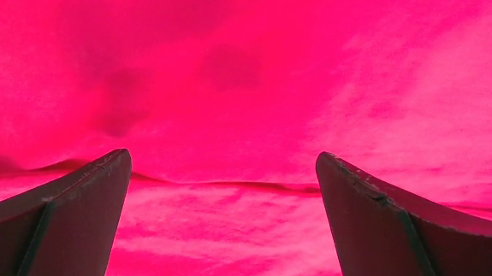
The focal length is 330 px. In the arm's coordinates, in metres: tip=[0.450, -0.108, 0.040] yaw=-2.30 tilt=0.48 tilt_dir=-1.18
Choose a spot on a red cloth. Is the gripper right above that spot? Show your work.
Red cloth: at (186, 46)
Spot straight below the gripper: (216, 140)
Error right in the picture ≈ -0.013 m
Error up in the picture ≈ 0.047 m
Picture right, in the arm's axes = (cos(yaw), sin(yaw)) = (cos(-2.30), sin(-2.30)) = (-0.666, -0.746)
Picture up, in the arm's axes = (-sin(yaw), cos(yaw)) = (0.746, -0.666)
Move = error right * picture right + error up * picture up = -0.013 * (-0.666, -0.746) + 0.047 * (0.746, -0.666) = (0.044, -0.022) m
Goal = tip + move = (0.450, -0.108) + (0.044, -0.022) = (0.494, -0.130) m
Distance to move = sqrt(0.044^2 + (-0.022)^2) = 0.049 m
Lined up (within 0.02 m)? 0.049 >= 0.02, so no
